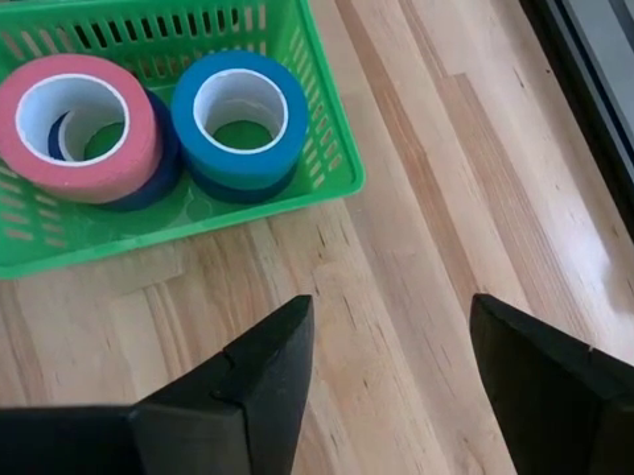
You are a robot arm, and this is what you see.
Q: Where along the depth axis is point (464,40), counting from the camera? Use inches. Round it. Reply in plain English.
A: Point (464,40) sits 11 inches from the camera.
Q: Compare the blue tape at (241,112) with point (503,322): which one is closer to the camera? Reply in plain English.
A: Of the blue tape at (241,112) and point (503,322), the camera is closer to point (503,322).
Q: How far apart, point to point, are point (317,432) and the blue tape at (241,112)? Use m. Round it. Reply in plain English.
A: As the crow flies, point (317,432) to the blue tape at (241,112) is 0.17 meters.
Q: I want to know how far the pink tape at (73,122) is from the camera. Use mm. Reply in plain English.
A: The depth of the pink tape at (73,122) is 210 millimeters.
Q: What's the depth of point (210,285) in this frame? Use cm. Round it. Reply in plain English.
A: In camera coordinates, point (210,285) has a depth of 23 centimeters.
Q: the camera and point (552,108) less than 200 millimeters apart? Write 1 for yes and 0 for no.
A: 0
